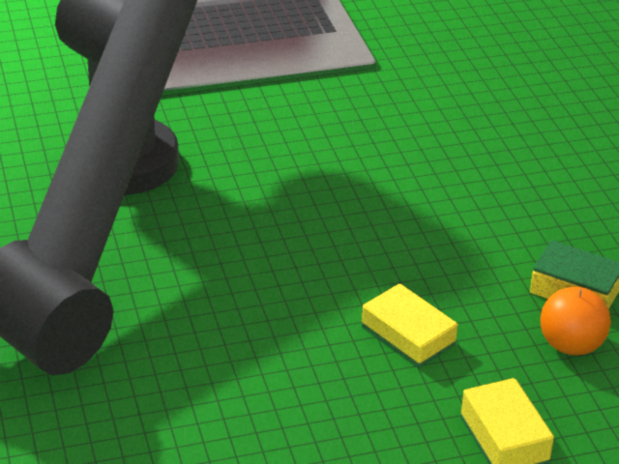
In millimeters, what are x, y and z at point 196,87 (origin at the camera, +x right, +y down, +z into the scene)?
(-151, -194, 2087)

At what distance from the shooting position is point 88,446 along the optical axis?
1.570 metres

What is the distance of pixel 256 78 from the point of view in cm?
210.5

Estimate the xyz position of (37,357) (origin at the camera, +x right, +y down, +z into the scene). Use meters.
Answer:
(-0.273, 0.126, 1.559)

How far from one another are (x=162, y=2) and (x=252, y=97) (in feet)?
1.163

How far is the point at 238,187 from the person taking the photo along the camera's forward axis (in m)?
1.926

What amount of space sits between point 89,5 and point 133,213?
0.842 ft

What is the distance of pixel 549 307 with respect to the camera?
1.676 m

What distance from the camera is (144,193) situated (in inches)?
75.16

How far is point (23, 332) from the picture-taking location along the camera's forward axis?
1.558 m

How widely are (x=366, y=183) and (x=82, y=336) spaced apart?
19.25 inches

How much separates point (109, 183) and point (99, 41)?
8.42 inches

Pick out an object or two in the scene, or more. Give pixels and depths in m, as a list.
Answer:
- sponge [409,325]: 1.682 m

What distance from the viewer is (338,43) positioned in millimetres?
2179

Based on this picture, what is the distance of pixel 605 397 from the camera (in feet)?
5.408

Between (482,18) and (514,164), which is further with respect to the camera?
(482,18)

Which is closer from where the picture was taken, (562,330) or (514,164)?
(562,330)

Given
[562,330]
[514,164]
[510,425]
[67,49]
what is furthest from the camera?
[67,49]
